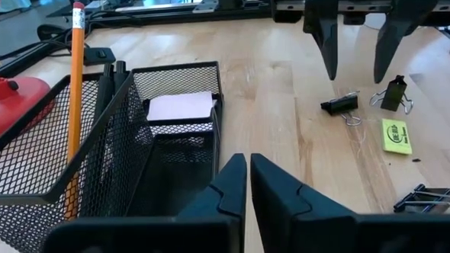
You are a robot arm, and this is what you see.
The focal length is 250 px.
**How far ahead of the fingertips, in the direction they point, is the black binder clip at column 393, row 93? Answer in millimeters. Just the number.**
146

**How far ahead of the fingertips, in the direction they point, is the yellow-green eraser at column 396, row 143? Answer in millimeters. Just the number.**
102

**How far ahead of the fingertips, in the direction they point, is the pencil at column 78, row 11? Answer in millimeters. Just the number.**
84

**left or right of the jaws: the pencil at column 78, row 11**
left

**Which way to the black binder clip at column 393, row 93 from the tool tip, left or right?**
right

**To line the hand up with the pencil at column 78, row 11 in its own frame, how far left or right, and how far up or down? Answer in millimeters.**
108 to the left, 67 up

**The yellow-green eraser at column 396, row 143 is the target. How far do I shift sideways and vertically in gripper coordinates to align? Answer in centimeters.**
14.6 to the right, 4.0 down

